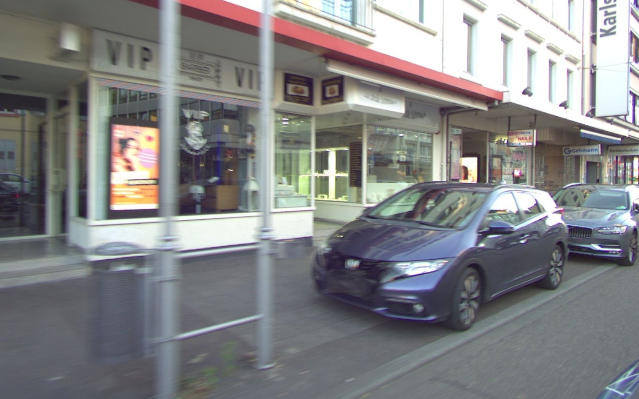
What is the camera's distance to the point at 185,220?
6.73 metres

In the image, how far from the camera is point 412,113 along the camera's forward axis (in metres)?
10.8

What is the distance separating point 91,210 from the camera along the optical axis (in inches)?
218

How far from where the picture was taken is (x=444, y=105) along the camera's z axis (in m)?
12.2

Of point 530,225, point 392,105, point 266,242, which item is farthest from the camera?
point 392,105

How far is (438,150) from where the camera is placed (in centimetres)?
1219

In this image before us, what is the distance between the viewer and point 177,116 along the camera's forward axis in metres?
2.76

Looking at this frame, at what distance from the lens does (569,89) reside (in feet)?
64.7

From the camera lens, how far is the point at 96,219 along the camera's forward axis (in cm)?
568

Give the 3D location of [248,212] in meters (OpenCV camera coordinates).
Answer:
(-1.28, 0.22, 7.56)

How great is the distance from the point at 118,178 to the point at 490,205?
5.24 m

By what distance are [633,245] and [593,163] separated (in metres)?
18.6

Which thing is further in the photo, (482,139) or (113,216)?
(482,139)

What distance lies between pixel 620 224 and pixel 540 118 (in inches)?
307

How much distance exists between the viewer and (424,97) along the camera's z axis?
436 inches

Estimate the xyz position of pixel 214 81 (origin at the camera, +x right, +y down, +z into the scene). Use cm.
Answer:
(-174, -188, 680)

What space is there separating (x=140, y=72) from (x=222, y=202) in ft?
9.68

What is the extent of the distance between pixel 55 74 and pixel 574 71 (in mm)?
21877

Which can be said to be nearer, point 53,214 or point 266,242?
point 266,242

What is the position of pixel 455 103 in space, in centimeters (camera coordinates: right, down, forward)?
(376, -258, 1211)

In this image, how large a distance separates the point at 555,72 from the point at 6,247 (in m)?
20.6

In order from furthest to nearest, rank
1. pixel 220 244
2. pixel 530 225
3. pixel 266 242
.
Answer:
pixel 266 242, pixel 220 244, pixel 530 225

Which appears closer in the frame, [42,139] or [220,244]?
[220,244]
